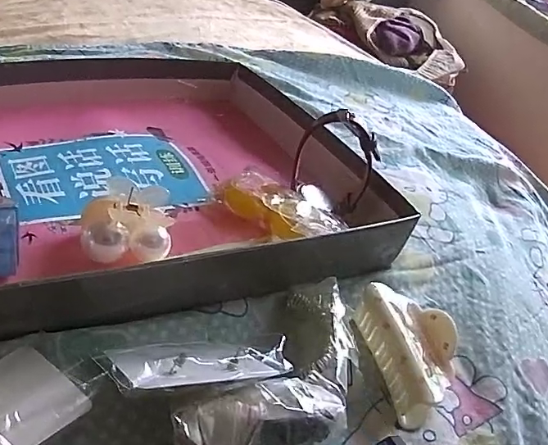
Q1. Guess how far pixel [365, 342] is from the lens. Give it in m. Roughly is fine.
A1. It's roughly 0.26m from the lens.

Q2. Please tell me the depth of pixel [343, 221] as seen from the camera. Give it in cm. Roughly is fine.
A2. I'd estimate 31cm.

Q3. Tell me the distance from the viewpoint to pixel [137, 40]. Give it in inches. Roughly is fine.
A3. Around 21in.

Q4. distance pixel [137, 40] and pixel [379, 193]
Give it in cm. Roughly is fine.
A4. The distance is about 35cm.

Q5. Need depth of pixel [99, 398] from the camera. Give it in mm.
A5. About 179mm from the camera.

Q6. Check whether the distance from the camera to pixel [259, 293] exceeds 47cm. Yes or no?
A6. No.

